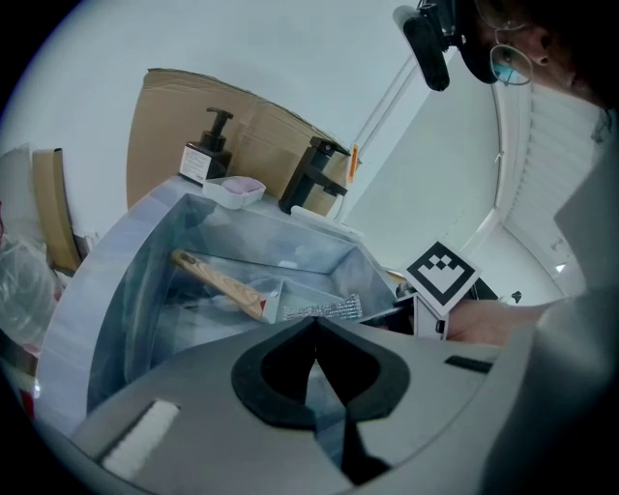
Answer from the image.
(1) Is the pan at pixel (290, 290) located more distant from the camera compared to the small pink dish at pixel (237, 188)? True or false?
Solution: true
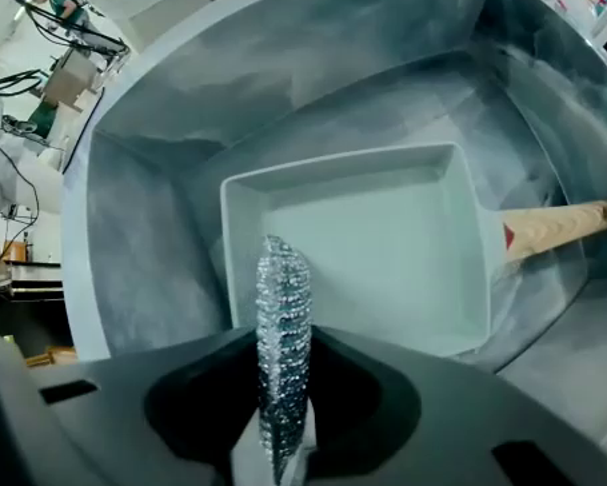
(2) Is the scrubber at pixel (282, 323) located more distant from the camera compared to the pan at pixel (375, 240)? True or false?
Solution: false
